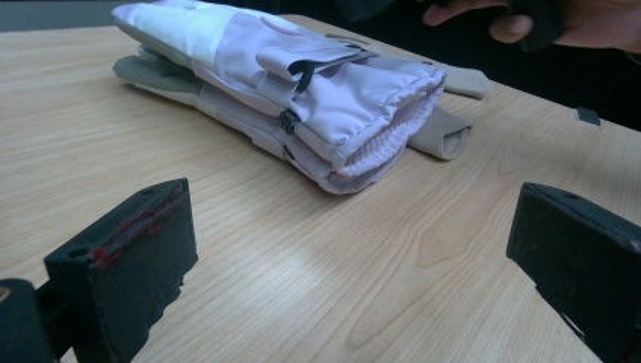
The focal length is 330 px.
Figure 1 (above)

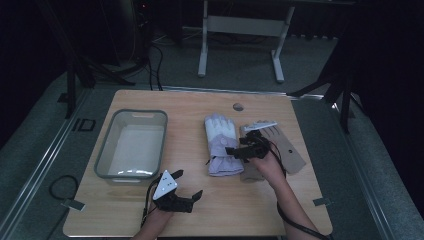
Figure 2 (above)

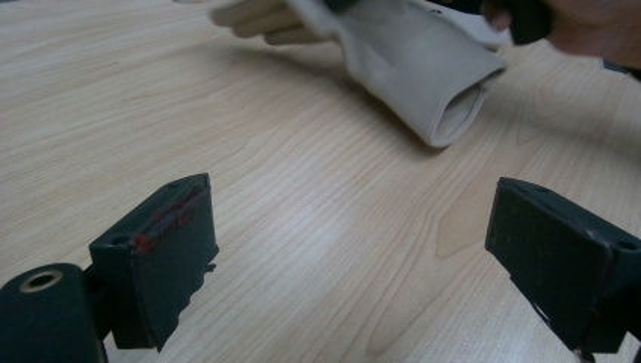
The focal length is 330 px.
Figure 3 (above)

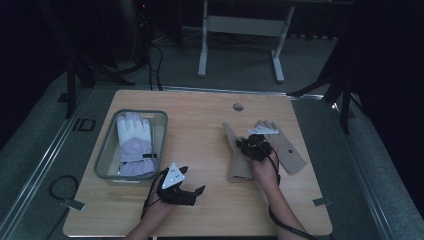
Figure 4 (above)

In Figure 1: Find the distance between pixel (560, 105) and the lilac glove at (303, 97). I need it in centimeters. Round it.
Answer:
38 cm
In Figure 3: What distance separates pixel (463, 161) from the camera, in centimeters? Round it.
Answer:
21 cm
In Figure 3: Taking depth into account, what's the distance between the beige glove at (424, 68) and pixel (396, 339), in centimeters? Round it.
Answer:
16 cm
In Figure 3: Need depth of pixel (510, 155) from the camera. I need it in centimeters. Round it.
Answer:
22 cm
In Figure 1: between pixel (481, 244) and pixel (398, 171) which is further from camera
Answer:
pixel (398, 171)
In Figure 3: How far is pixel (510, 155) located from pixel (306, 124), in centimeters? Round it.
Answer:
14 cm
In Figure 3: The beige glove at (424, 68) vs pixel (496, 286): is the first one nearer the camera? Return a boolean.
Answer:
false
